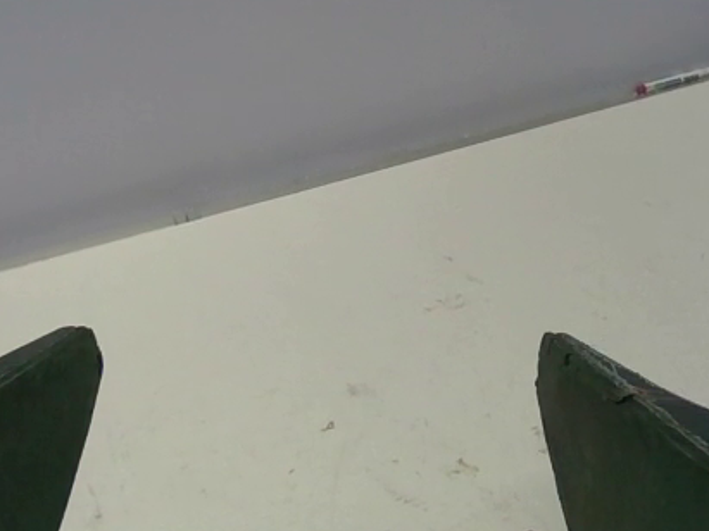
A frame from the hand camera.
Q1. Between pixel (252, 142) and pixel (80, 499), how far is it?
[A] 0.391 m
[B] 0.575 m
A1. [A]

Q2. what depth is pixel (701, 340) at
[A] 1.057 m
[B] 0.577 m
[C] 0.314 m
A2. [B]

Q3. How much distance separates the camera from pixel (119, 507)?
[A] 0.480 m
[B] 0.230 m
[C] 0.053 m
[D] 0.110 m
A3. [A]

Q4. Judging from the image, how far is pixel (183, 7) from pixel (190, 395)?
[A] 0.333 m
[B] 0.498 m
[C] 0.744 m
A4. [A]

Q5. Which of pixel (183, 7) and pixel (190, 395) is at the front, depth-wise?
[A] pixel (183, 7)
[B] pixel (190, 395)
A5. [B]

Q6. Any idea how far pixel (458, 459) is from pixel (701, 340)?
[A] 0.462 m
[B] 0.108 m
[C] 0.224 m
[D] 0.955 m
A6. [C]

